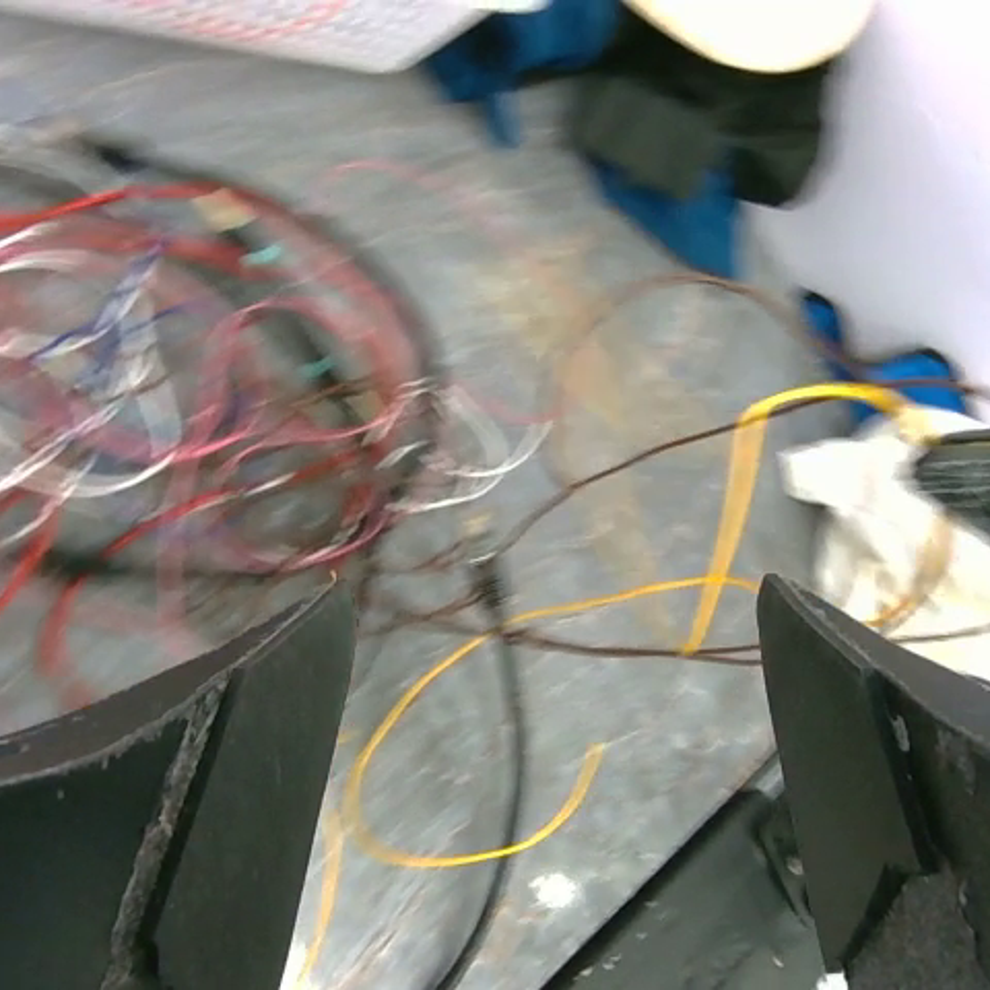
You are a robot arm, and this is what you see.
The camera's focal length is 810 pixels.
claw tip to the white perforated basket seen at (368, 36) distance (cm): 40.3
